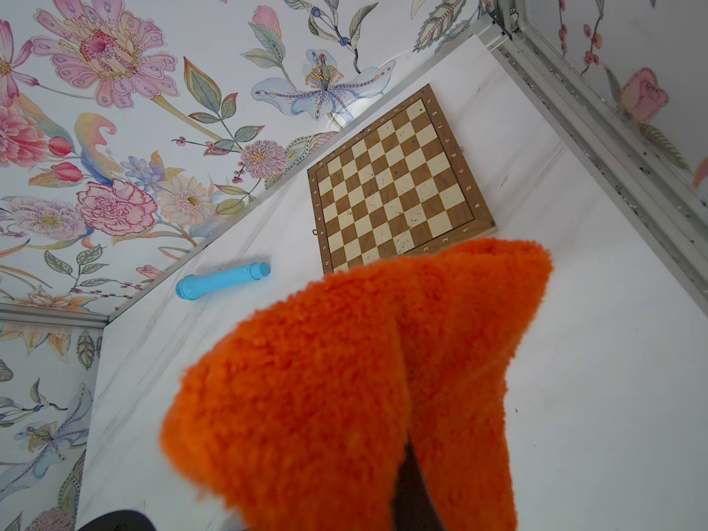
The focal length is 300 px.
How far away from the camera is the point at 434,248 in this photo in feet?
1.191

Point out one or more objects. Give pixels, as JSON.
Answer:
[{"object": "orange cloth", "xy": [359, 376]}]

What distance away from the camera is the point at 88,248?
666 millimetres

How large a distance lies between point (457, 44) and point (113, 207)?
0.694 metres

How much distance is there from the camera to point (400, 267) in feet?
0.266

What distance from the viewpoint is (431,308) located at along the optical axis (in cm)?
8.1

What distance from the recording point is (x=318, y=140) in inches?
22.55

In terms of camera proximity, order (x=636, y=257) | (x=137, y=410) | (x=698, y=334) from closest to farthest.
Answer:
1. (x=698, y=334)
2. (x=636, y=257)
3. (x=137, y=410)

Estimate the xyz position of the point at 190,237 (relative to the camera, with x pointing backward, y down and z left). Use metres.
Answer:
(-0.710, -0.063, 0.385)

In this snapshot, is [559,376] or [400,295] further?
[559,376]

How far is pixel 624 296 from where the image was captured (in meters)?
0.267

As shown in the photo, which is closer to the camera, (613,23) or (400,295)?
(400,295)

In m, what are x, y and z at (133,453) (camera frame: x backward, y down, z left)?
(-0.620, 0.351, 0.441)

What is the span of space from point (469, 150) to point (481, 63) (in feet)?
0.421

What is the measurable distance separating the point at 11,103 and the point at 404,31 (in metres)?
0.572

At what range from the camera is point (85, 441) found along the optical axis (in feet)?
2.610

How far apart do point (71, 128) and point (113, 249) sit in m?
0.302

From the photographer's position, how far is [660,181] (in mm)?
307
